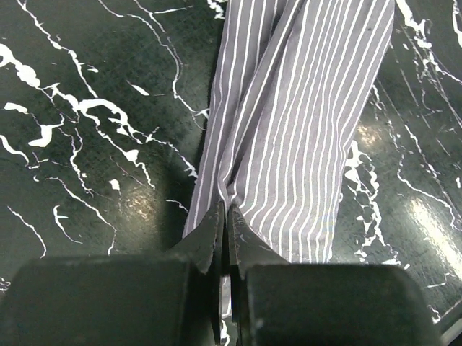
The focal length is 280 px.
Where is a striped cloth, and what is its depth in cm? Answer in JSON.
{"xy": [297, 66], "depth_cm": 15.5}
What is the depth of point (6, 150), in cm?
15.9
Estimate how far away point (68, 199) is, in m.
0.17
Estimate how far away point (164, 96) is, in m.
0.17
